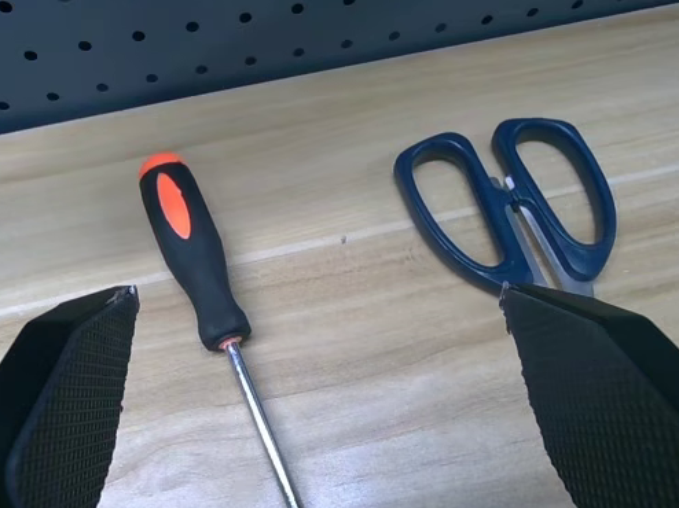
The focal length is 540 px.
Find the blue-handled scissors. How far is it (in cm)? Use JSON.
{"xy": [576, 262], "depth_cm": 21.7}
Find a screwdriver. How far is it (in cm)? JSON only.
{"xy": [183, 225], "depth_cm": 22.7}
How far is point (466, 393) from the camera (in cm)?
20.1
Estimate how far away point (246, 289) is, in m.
0.228
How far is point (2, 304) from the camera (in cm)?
23.2
